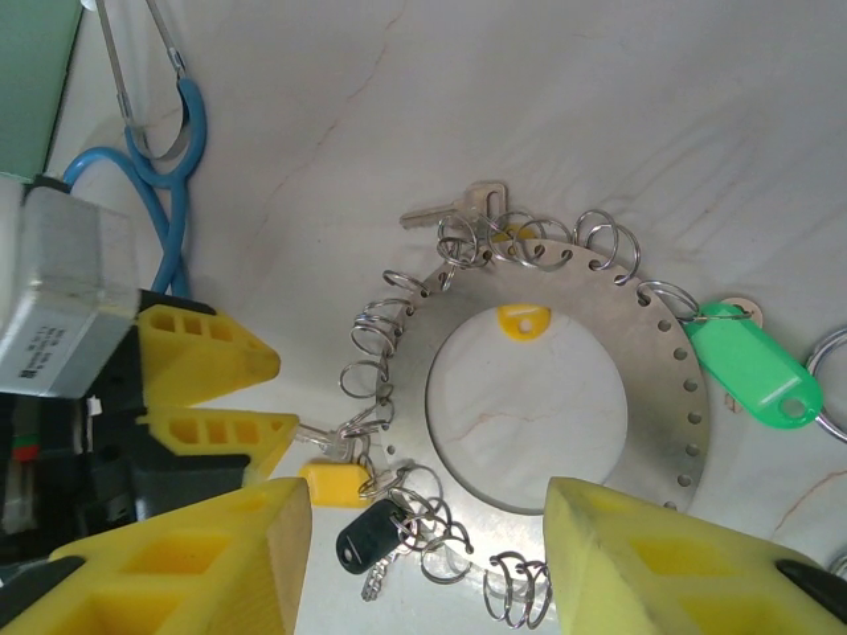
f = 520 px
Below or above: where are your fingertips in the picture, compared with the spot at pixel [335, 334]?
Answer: Below
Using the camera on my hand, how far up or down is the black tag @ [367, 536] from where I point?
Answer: 12.5 centimetres down
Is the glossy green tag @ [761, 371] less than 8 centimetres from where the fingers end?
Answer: No
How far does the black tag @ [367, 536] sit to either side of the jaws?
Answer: 2.7 centimetres to the left
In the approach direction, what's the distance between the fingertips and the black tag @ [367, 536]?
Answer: 9.9 centimetres
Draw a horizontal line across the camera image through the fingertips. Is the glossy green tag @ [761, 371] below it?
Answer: No
